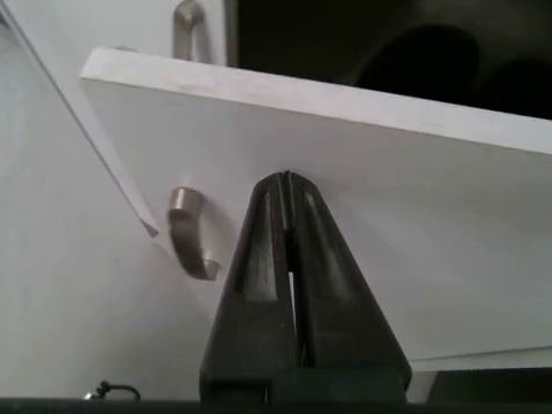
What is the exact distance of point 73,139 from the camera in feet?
3.069

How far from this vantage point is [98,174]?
0.897 meters

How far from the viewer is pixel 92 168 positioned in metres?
0.901

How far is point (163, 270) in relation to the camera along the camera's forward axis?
811mm

